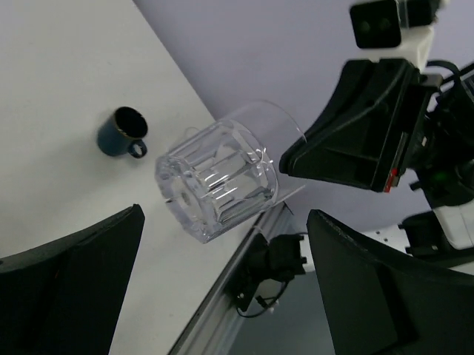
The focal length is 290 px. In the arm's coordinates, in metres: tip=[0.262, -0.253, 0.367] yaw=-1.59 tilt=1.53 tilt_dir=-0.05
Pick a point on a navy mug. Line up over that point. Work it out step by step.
Navy mug: at (122, 132)
Where the gripper would land: (29, 313)
Gap right in the image: about 0.009 m
Gap up in the image: about 0.260 m
Image right, in the arm's axes = (cos(yaw), sin(yaw)) = (cos(-1.59), sin(-1.59)) = (-0.019, -1.000)
Image up, in the arm's axes = (-sin(yaw), cos(yaw)) = (1.000, -0.019)
Move = gap right * image right + gap up * image up = 0.009 * (-0.019, -1.000) + 0.260 * (1.000, -0.019) = (0.260, -0.014) m
Target = tip + move = (0.262, -0.253) + (0.260, -0.014) = (0.522, -0.267) m
Length of the move = sqrt(0.260^2 + (-0.014)^2) = 0.260 m
Lined up before moving (within 0.02 m)? 0.260 >= 0.02, so no
